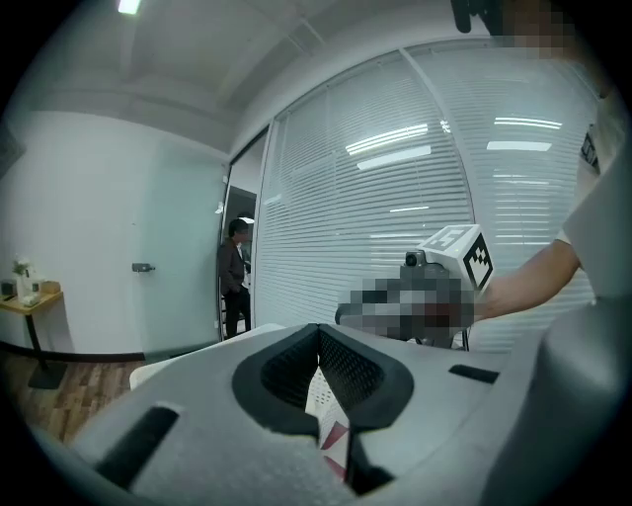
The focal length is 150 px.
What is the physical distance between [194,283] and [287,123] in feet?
5.896

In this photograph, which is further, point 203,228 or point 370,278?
point 203,228

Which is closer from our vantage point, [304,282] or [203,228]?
[304,282]

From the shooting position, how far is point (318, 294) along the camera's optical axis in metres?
0.643

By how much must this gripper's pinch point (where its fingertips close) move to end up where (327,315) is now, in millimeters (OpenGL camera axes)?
(37, -216, -496)

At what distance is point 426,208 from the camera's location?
409 mm

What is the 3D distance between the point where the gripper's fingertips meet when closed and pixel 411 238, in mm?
454

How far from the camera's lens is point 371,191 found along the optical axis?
52.7cm

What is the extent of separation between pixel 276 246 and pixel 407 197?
67.8 cm

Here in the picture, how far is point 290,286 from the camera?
0.746 metres

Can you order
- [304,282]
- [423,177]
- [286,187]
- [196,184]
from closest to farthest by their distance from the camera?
1. [423,177]
2. [304,282]
3. [286,187]
4. [196,184]

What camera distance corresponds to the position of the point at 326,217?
64.6 cm

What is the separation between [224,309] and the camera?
62.53 inches

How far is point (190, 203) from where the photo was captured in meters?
1.292

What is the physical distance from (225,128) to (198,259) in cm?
177.5

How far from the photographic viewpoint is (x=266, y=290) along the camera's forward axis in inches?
34.33

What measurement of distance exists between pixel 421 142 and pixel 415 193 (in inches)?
8.31

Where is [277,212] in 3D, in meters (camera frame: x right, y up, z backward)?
(-0.230, 0.235, -0.853)

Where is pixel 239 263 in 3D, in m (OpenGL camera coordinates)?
(-0.863, -0.121, -1.556)

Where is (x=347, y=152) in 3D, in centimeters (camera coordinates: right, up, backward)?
(13.8, 45.6, -59.8)

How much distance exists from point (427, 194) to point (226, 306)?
1956mm

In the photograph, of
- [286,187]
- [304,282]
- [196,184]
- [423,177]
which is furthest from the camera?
[196,184]

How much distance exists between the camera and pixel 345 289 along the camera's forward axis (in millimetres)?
570

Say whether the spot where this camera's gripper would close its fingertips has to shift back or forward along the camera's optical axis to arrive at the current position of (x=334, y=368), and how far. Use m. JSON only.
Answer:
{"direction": "back", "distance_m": 0.030}

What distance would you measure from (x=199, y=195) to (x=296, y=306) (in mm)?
1654

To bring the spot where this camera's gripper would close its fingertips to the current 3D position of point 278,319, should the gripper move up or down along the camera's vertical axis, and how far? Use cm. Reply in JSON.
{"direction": "down", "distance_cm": 32.7}

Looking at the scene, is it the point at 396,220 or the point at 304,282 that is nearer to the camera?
the point at 396,220
